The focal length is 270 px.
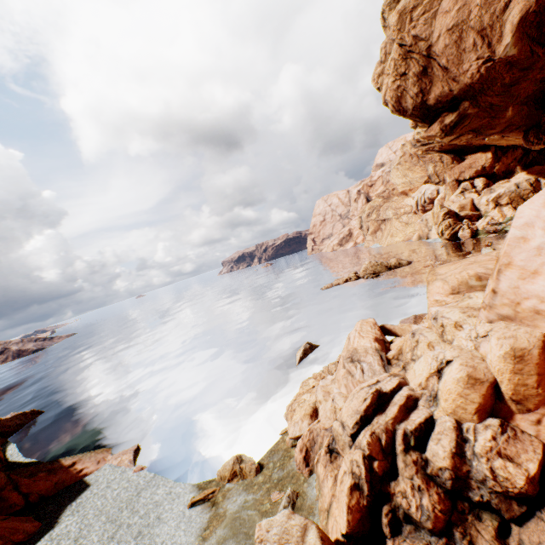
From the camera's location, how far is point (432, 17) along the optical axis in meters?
28.2

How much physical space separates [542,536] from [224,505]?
38.8ft

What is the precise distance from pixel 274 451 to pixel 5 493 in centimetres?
1582

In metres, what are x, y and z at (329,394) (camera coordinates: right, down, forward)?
(2.90, 6.25, 13.95)

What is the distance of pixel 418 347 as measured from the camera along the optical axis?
10945 millimetres

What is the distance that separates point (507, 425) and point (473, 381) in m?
1.48

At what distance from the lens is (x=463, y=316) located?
388 inches

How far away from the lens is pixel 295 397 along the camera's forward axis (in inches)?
687

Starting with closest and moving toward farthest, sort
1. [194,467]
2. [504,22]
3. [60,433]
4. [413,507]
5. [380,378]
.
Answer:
1. [413,507]
2. [380,378]
3. [194,467]
4. [504,22]
5. [60,433]

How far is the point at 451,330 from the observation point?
10070 millimetres

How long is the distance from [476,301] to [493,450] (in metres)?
5.17

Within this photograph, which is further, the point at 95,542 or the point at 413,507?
the point at 95,542

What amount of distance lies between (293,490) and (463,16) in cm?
4008

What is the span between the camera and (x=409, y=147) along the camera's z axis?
262 feet

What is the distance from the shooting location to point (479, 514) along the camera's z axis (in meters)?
7.86

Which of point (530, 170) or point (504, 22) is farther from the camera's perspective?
point (530, 170)

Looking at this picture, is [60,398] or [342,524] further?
[60,398]

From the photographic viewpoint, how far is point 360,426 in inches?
372

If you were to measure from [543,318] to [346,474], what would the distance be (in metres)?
7.52

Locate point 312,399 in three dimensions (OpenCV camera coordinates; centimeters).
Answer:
(225, 708, 1516)

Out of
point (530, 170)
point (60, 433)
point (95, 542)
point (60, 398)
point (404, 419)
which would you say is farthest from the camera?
point (530, 170)

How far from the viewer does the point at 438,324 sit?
10.5 metres

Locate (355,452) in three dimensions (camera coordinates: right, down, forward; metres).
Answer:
(2.75, 5.97, 9.04)
